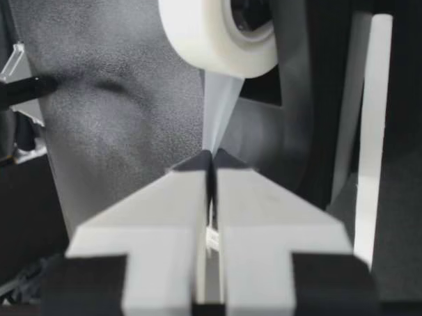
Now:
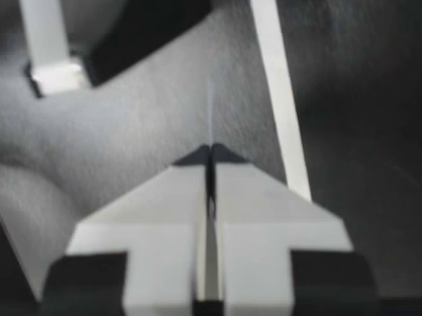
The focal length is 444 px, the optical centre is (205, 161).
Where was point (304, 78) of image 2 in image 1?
[384, 244]
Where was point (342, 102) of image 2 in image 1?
[409, 271]
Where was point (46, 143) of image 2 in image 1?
[134, 179]
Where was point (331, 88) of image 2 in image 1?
[403, 260]
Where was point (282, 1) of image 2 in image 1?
[382, 190]
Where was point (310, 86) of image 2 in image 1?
[387, 251]
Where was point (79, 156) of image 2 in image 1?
hidden
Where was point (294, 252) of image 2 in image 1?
on the gripper
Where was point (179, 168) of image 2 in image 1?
on the gripper
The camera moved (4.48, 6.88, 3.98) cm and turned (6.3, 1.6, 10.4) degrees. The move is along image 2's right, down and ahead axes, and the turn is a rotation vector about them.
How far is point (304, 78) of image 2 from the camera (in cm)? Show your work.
Same point in image 1: (384, 244)
Lens distortion: small
Without the rotation = (384, 244) rotated by (-6.3, -1.6, -10.4) degrees = (390, 261)
Disparity in y = 261 − 78 = 183 px
Pixels from centre = 261 − 161 = 100 px
Depth = (focal length × move down − pixels from centre × move ahead) / disparity = (444 × 6.88 − 100 × 3.98) / 183 = (3054.72 − 398) / 183 = 2656.72 / 183 = 14.5 cm
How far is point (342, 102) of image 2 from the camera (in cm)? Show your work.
Same point in image 1: (409, 271)
Lens distortion: small
Without the rotation = (409, 271) rotated by (-6.3, -1.6, -10.4) degrees = (421, 284)
Disparity in y = 284 − 102 = 182 px
Pixels from centre = 284 − 161 = 123 px
Depth = (focal length × move down − pixels from centre × move ahead) / disparity = (444 × 6.88 − 123 × 3.98) / 182 = (3054.72 − 489.54) / 182 = 2565.18 / 182 = 14.1 cm
